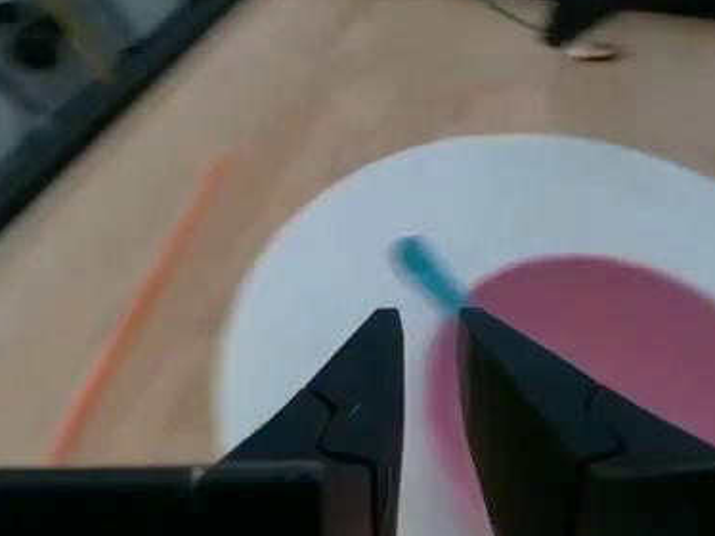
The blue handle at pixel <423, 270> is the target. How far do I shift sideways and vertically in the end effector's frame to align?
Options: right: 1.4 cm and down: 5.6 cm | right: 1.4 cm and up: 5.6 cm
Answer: right: 1.4 cm and down: 5.6 cm
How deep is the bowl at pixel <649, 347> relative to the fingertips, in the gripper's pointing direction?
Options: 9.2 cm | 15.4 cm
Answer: 15.4 cm
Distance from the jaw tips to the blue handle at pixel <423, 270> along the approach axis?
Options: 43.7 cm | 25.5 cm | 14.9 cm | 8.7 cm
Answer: 14.9 cm
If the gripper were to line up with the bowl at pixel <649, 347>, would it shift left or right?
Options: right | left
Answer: right
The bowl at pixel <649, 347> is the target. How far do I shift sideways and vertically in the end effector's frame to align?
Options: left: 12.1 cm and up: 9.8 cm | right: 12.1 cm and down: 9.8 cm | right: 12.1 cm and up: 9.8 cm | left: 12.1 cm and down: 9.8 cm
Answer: right: 12.1 cm and down: 9.8 cm
